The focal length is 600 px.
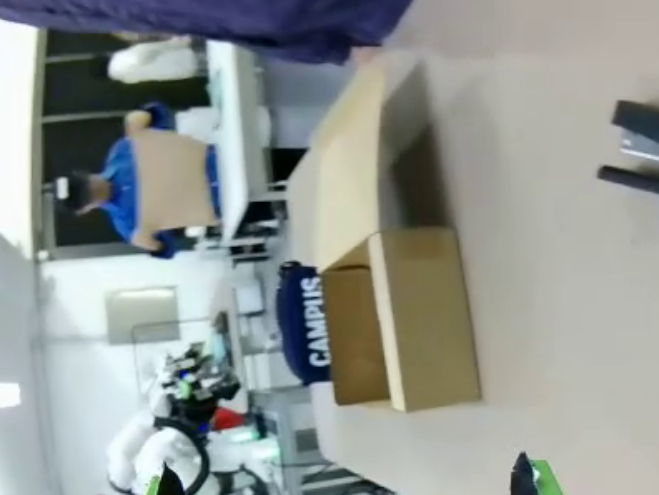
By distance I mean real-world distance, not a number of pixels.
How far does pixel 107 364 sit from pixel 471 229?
6.120m

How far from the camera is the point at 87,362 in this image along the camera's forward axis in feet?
19.658

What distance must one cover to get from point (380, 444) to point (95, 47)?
7.038 m

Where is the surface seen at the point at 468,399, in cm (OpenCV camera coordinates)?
(14.0, 15.1, 58.7)

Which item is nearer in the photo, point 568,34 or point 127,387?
point 568,34

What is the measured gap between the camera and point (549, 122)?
0.458m

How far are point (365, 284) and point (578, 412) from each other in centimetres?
42.5

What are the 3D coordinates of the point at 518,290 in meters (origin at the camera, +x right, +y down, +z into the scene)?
(0.167, 0.037, 0.520)

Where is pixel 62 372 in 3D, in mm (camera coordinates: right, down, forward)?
(-2831, 1272, 5888)

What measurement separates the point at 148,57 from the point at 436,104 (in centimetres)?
573.7

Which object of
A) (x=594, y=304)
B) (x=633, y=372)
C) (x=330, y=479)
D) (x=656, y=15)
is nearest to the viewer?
(x=656, y=15)

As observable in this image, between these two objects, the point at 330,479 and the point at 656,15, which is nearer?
the point at 656,15

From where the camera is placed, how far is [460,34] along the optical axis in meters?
0.575

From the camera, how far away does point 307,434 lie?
2.588m

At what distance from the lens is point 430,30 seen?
2.086 feet

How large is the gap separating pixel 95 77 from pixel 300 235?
627.4 cm

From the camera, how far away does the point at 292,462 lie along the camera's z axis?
2365 mm

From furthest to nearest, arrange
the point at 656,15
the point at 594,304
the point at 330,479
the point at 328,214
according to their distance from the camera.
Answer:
the point at 330,479 → the point at 328,214 → the point at 594,304 → the point at 656,15

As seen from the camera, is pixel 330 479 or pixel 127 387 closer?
pixel 330 479

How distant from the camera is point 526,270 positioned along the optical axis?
0.504 m

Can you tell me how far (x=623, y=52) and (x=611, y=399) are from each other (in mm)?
247

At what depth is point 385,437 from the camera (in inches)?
34.22

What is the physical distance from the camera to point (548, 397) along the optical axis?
47.9 cm
